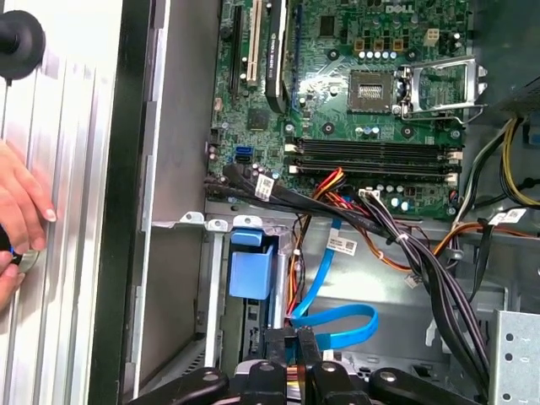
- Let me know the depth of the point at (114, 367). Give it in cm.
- It's 18.7 centimetres away.
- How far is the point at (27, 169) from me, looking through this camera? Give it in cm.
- I'd estimate 38.6 centimetres.
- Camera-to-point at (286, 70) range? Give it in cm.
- It's 27.9 centimetres away.
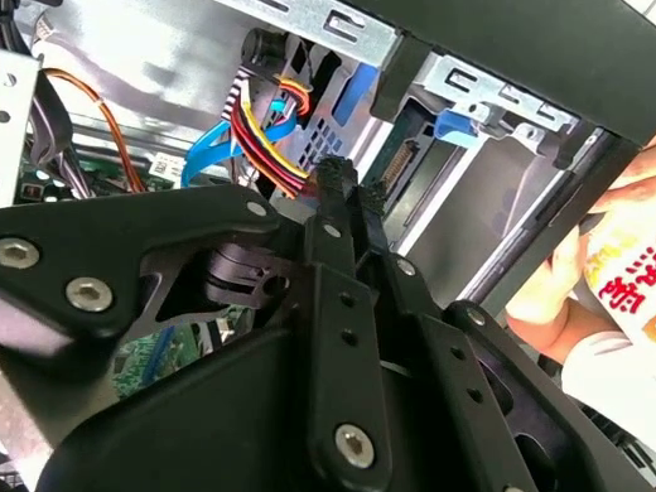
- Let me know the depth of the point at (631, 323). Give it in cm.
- It's 68.0 centimetres away.
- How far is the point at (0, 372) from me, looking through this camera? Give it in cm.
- I'd estimate 6.5 centimetres.
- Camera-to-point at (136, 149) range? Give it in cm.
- It's 30.5 centimetres away.
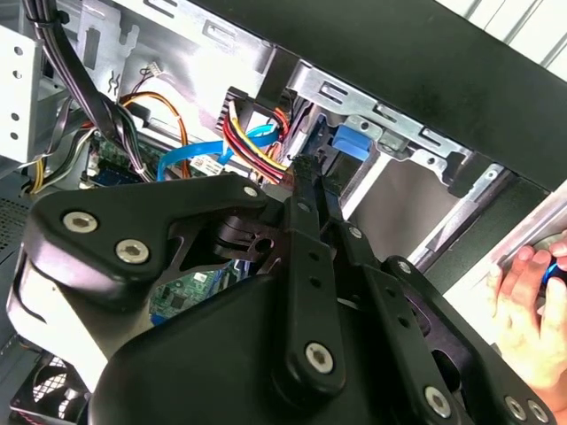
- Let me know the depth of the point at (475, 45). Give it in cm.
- It's 12.0 centimetres away.
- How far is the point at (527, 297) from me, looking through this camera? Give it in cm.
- I'd estimate 35.0 centimetres.
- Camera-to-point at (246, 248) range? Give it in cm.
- It's 11.3 centimetres away.
